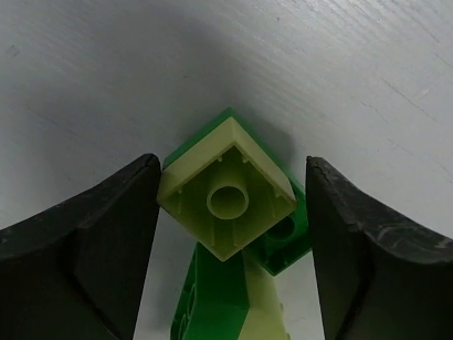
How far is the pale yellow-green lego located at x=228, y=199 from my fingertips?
approx. 0.5 inches

